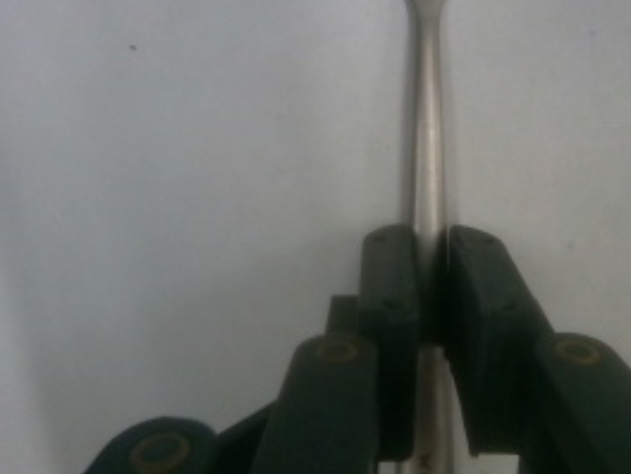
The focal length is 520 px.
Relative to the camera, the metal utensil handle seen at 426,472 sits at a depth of 3.8 inches.
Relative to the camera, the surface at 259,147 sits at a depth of 4.3 inches.
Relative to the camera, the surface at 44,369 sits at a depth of 4.7 inches.
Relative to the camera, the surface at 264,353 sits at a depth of 4.4 inches.
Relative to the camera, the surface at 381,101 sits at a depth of 4.2 inches.
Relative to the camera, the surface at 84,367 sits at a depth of 4.6 inches.
